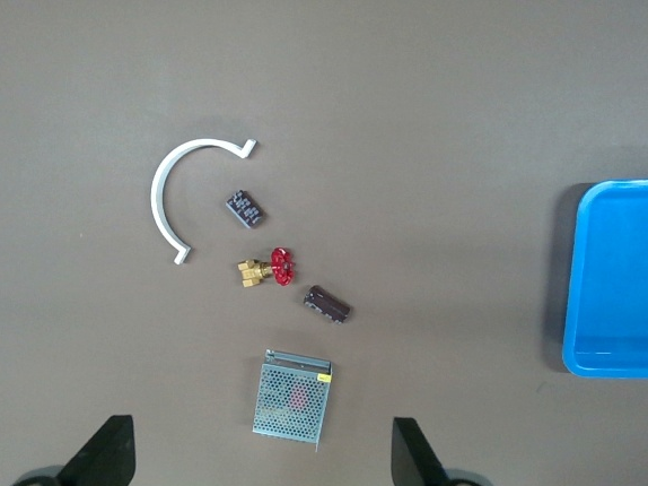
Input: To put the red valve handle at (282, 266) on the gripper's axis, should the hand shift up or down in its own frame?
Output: The gripper should go up.
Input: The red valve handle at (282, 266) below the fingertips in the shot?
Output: No.
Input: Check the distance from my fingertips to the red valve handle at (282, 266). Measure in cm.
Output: 43 cm away.
